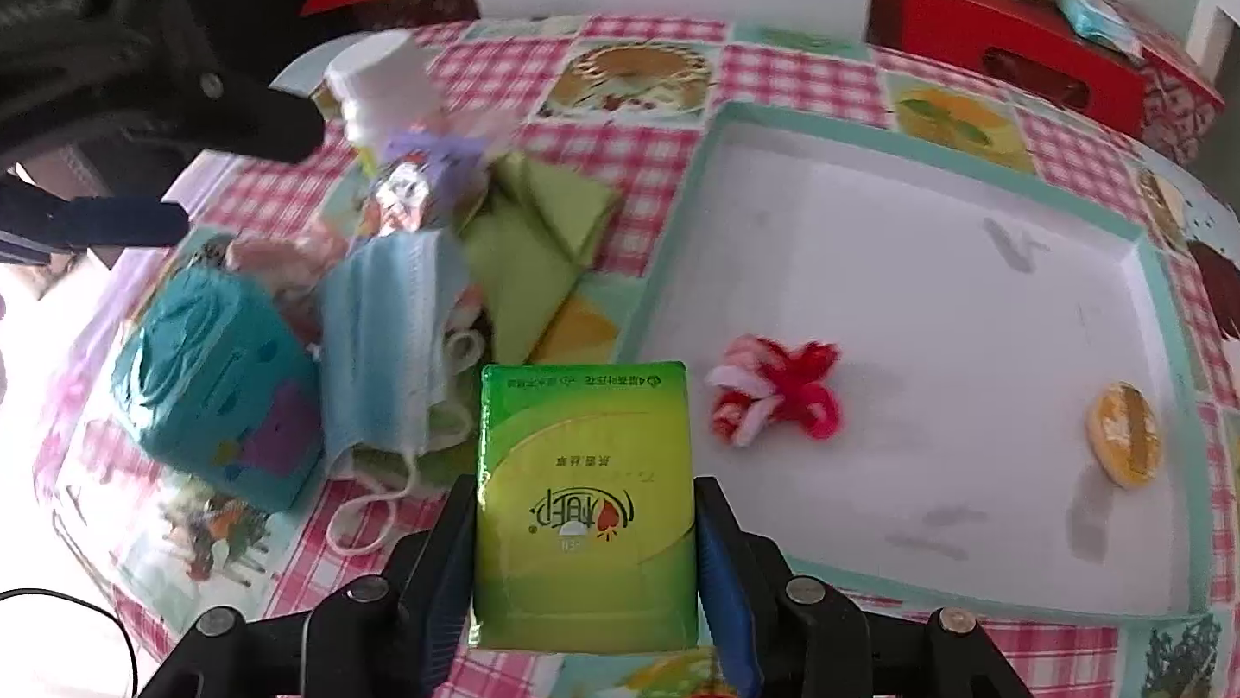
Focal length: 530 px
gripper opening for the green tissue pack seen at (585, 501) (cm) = 4
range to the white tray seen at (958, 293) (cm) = 21
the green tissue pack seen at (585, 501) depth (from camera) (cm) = 10
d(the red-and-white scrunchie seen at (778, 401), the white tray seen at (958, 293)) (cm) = 12
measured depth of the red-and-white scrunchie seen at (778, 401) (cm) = 18
